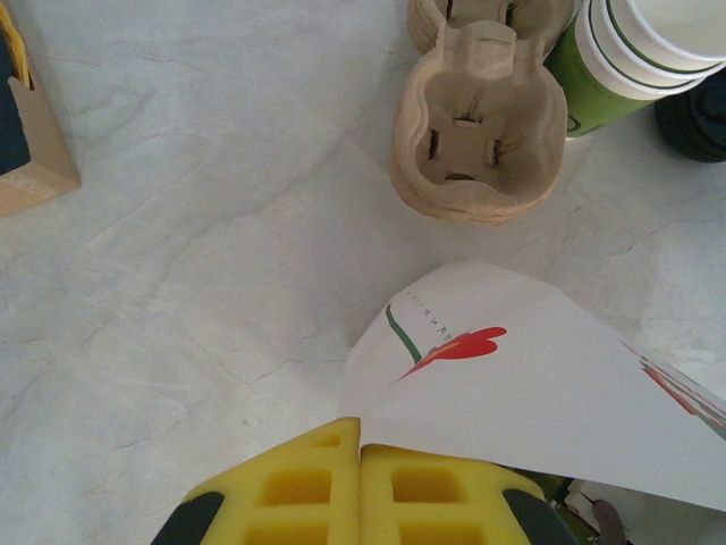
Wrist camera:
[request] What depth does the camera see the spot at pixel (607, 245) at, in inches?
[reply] approximately 14.3 inches
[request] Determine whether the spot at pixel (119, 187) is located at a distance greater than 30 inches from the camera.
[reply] no
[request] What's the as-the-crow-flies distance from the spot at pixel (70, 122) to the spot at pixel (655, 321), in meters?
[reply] approximately 0.489 meters
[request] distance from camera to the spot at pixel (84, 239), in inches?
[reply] approximately 13.1 inches
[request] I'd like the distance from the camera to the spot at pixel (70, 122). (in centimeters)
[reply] approximately 33.9 centimeters
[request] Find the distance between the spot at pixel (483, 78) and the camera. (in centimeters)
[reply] approximately 28.8 centimeters
